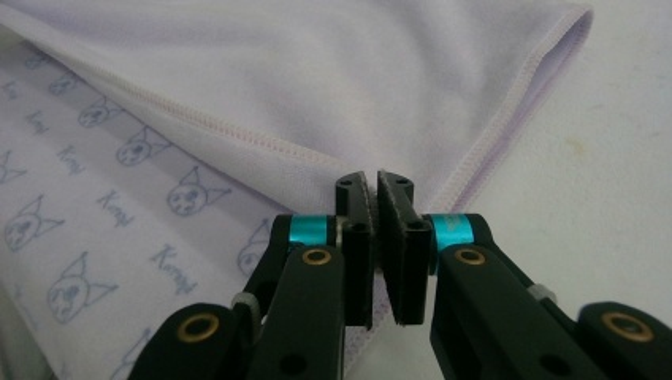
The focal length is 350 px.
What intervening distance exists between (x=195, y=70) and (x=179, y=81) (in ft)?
0.04

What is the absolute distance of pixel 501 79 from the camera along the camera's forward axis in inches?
6.68

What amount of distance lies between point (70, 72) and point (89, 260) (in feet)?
0.51

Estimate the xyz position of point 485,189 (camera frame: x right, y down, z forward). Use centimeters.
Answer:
(6.5, 0.0, 14.8)

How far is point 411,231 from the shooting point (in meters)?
0.07

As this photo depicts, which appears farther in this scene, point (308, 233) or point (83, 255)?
point (83, 255)

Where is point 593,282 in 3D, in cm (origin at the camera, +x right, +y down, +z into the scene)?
(9.3, 3.4, 12.3)

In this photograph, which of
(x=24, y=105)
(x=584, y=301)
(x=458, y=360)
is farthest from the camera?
(x=24, y=105)

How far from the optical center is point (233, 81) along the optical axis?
19.5 cm

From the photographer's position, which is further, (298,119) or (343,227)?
(298,119)

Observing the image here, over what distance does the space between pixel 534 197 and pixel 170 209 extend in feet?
0.53

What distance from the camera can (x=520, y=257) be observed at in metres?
0.13

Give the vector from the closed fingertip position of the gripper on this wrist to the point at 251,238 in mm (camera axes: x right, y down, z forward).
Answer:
(-44, 14, 33)

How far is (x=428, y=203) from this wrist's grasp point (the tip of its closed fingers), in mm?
32

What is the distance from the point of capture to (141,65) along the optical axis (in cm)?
20.8

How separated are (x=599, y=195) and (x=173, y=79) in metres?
0.22

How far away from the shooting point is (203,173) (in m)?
0.17

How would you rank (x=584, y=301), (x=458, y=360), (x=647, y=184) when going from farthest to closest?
(x=647, y=184) > (x=584, y=301) > (x=458, y=360)

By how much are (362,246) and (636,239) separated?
0.395 feet

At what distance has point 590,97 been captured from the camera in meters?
0.18

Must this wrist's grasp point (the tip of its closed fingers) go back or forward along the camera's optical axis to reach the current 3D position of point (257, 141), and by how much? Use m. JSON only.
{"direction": "forward", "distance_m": 0.028}

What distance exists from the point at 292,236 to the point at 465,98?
0.13 metres

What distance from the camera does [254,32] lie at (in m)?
0.22

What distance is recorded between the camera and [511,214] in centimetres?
14.3

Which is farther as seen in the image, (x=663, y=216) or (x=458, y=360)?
(x=663, y=216)

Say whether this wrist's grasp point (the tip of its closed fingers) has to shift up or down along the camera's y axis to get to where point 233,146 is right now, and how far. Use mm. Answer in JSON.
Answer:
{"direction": "up", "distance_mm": 25}

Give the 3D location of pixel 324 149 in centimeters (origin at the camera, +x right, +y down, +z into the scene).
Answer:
(-0.5, -1.8, 15.8)
